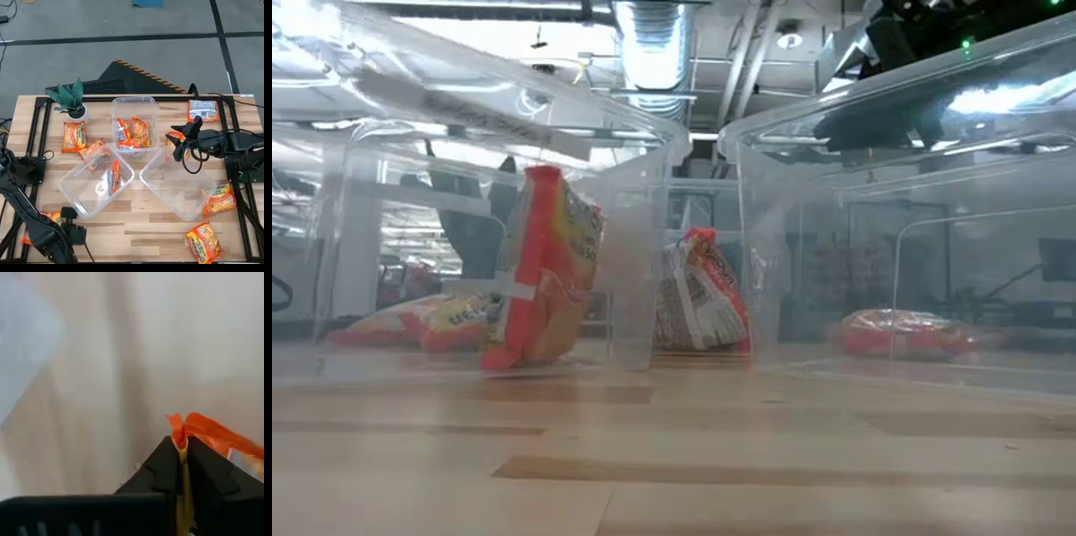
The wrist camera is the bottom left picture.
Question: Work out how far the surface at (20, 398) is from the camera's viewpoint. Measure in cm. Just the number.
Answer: 17.4

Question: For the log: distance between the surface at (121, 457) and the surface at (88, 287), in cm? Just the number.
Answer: 11.9

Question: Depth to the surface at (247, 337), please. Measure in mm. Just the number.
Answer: 151

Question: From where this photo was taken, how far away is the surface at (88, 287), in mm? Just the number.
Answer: 163

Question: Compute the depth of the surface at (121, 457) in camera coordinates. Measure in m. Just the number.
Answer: 0.172

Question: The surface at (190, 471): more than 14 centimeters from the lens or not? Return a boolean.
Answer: false

